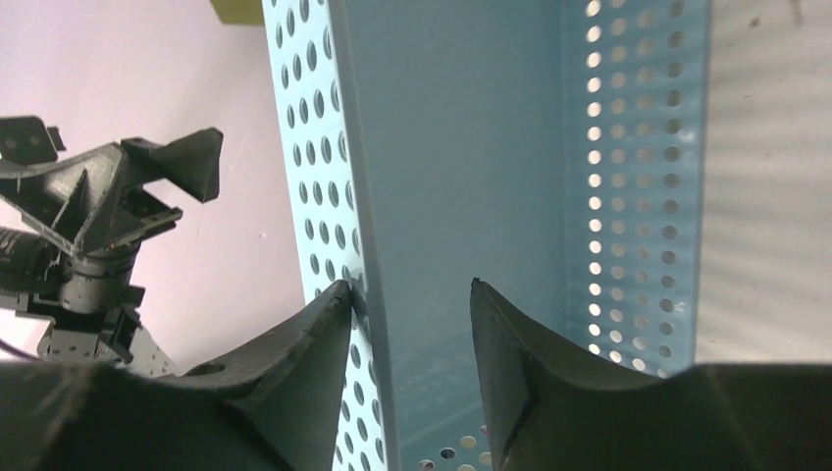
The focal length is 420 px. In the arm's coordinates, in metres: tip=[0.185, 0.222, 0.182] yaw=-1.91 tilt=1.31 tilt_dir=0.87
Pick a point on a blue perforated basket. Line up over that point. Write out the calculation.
Blue perforated basket: pixel (461, 127)
Spot straight below the gripper: (780, 219)
Gap right in the picture ≈ -0.079 m
Gap up in the picture ≈ 0.032 m
Picture right, in the arm's axes = (cos(yaw), sin(yaw)) = (cos(-1.91), sin(-1.91)) = (-0.333, -0.943)
Picture up, in the arm's axes = (-sin(yaw), cos(yaw)) = (0.943, -0.333)
Move = gap right × picture right + gap up × picture up = -0.079 × (-0.333, -0.943) + 0.032 × (0.943, -0.333) = (0.056, 0.064) m
New position = tip + move = (0.185, 0.222) + (0.056, 0.064) = (0.241, 0.286) m
Distance to move = √(0.056² + 0.064²) = 0.085 m
Lined up to begin with (within 0.02 m)? 0.085 ≥ 0.02, so no
